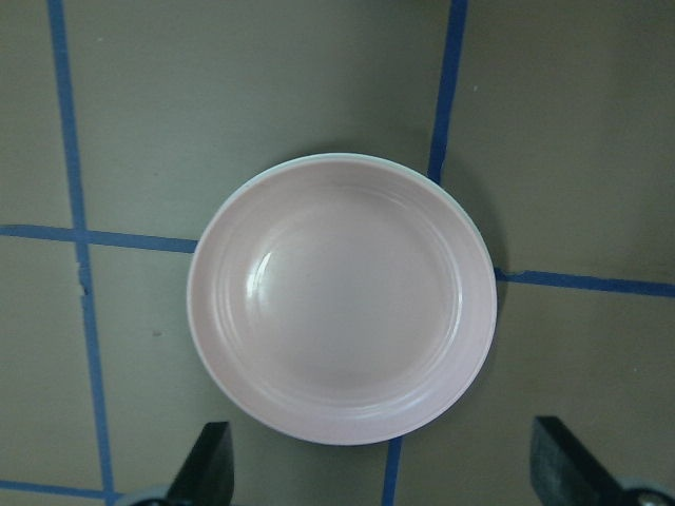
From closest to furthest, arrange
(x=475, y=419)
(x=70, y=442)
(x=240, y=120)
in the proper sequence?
(x=240, y=120), (x=475, y=419), (x=70, y=442)

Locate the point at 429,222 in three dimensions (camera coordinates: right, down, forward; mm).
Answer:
(55, -19, 327)

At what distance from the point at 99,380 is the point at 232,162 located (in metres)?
0.221

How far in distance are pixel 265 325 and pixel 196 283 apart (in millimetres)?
62

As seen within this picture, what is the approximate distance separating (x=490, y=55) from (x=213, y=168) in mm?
193

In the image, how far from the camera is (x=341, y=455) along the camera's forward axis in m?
0.425

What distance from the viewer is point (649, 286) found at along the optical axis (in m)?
0.349

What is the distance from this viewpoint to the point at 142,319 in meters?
0.385

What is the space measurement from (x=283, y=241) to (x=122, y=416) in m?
0.220

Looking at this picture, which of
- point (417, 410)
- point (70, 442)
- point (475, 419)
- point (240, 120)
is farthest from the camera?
point (70, 442)

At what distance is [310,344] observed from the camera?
37.7 cm

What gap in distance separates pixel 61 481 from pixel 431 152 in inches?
17.25

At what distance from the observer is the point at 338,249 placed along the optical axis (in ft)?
1.142

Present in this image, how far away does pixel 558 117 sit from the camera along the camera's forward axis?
30.9 centimetres

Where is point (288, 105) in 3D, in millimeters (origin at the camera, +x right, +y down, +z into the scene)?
(-38, -95, 321)

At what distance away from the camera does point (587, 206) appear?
33.0 centimetres

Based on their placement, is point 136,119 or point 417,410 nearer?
point 136,119

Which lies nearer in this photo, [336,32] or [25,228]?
[336,32]

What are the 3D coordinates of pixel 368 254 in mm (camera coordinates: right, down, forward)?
(16, 2, 348)

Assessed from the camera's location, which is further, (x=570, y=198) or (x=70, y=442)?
(x=70, y=442)

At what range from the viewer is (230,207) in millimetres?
321

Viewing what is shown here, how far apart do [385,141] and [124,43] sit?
0.581 feet

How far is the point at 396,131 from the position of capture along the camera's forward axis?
0.321m
